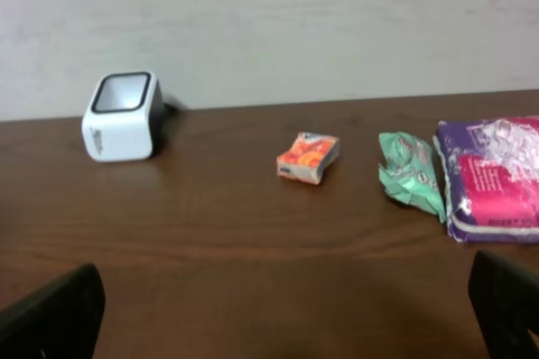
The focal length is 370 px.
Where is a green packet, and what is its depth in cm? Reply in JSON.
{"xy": [407, 176], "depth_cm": 35.3}
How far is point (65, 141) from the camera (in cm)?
55.9
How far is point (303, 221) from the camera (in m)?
0.367
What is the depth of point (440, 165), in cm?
38.7
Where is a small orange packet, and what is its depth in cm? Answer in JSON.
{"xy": [301, 163], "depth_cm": 40.0}
